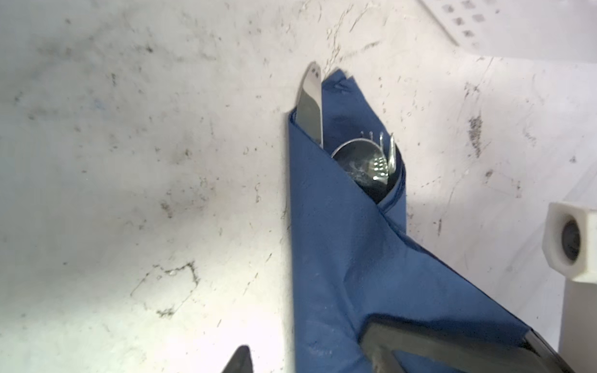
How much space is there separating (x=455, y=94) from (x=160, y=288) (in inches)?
8.08

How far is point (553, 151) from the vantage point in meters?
0.28

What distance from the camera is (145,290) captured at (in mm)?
135

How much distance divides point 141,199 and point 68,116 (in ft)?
0.12

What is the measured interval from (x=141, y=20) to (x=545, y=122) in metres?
0.31

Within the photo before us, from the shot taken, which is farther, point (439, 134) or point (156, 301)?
point (439, 134)

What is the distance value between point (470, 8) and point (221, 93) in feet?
0.44

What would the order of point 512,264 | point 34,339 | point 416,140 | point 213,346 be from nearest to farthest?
1. point 34,339
2. point 213,346
3. point 416,140
4. point 512,264

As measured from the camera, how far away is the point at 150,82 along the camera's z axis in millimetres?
131

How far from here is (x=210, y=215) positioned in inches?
5.71

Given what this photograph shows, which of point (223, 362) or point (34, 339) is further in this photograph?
point (223, 362)

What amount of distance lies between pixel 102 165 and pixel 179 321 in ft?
0.22

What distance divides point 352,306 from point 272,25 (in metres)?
0.13

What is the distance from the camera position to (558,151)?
11.19 inches

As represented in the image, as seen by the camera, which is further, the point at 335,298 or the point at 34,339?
the point at 335,298

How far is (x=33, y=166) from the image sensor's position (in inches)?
4.60

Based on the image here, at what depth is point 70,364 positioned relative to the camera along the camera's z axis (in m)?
0.13

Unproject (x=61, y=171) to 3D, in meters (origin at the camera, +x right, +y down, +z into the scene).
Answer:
(-0.083, -0.005, 0.120)

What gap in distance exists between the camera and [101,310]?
0.13 metres

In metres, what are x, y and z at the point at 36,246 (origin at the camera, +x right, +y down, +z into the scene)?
(-0.090, 0.019, 0.119)

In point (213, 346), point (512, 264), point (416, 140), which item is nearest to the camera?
point (213, 346)

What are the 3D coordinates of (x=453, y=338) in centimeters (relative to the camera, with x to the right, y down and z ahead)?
(7.3, 6.7, 15.1)

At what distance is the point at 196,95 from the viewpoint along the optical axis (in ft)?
0.46
